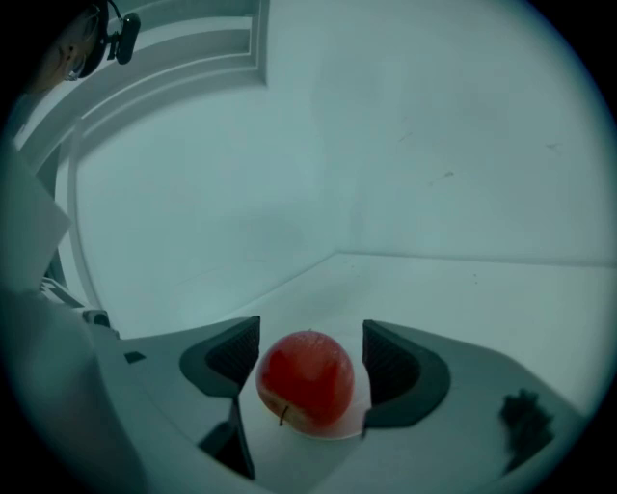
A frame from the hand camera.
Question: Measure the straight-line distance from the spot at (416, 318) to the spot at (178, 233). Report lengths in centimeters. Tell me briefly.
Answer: Straight-line distance, the spot at (416, 318) to the spot at (178, 233): 59.5 cm.

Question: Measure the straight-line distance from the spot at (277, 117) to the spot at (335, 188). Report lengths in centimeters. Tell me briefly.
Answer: Straight-line distance, the spot at (277, 117) to the spot at (335, 188): 36.0 cm.

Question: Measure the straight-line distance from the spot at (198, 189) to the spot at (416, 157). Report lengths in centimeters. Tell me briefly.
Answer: Straight-line distance, the spot at (198, 189) to the spot at (416, 157): 56.2 cm.

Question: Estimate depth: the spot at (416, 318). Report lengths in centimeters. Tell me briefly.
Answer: The z-distance from the camera to the spot at (416, 318) is 17.8 cm.

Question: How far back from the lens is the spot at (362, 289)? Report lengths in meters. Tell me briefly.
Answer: Seen from the camera, the spot at (362, 289) lies at a depth of 0.304 m.

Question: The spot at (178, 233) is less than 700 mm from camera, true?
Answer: Yep.

